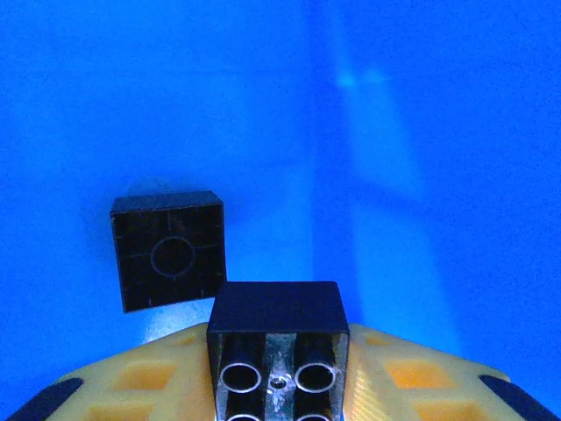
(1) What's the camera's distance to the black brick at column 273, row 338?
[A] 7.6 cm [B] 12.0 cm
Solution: A
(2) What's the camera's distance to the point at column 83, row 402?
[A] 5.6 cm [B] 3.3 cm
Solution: A
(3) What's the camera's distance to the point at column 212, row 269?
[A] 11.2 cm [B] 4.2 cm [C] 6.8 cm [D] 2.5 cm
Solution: A
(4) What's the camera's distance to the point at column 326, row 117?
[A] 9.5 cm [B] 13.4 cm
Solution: B
